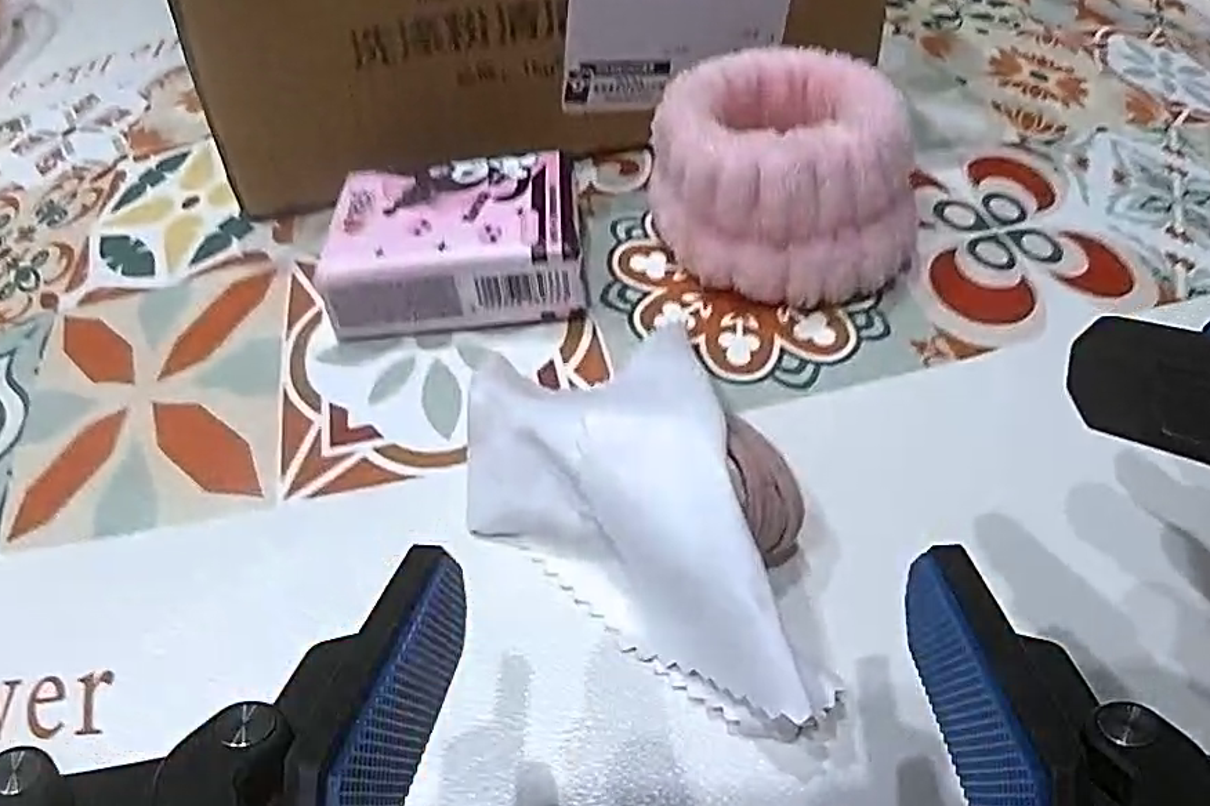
Input: Is the fluffy pink headband more than 34 mm wide?
Output: Yes.
Input: The fluffy pink headband stays where it is. Does the pink tissue pack need to be moved left or right to reach it?
Output: Right.
Input: Answer right or left: where is the pink tissue pack relative to the mauve scrunchie in the photo?
Output: Left.
Input: To get to the white cloth @ (655, 509) in this view, which way must the pink tissue pack slide, left or right?
Output: Right.
Input: Moving the mauve scrunchie toward the fluffy pink headband: up or down, as seen in the picture?
Output: Up.
